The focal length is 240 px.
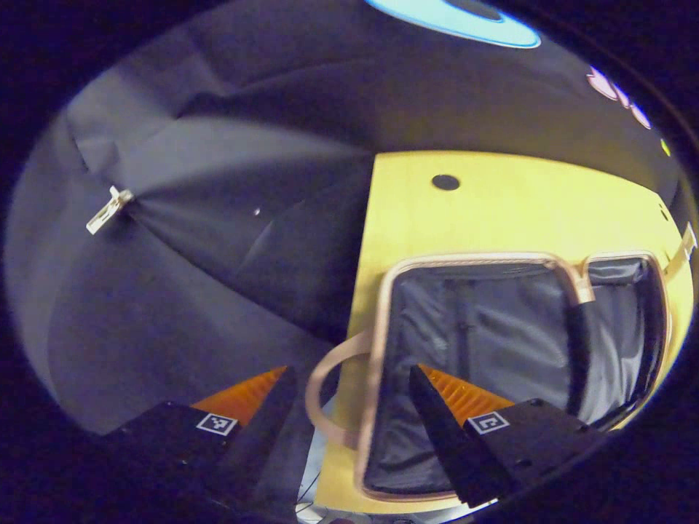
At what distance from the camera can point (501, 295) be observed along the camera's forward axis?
223 millimetres

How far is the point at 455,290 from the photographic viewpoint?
0.243 meters

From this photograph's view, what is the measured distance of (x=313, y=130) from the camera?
1.273 feet

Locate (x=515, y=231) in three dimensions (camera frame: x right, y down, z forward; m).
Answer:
(0.247, -0.053, 0.287)

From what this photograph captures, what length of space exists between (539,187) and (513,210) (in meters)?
0.108

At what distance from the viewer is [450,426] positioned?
6.8cm

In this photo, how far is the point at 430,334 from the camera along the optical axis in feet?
0.719

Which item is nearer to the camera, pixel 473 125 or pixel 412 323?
pixel 412 323

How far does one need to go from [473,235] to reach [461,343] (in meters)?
0.181

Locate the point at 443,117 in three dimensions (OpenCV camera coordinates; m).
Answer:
(0.164, -0.297, 0.322)

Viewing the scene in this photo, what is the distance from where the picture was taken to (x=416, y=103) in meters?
0.299

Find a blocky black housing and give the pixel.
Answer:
[541, 444]

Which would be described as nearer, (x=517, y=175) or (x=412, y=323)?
(x=412, y=323)

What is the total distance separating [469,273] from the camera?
0.242 metres

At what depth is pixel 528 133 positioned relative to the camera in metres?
0.281

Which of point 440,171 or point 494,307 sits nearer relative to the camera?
point 494,307

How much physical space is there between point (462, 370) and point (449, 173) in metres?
0.367

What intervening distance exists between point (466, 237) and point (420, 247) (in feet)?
0.233

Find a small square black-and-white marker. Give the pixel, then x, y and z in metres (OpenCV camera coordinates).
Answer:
(488, 421), at (0.055, 0.073, 0.060)
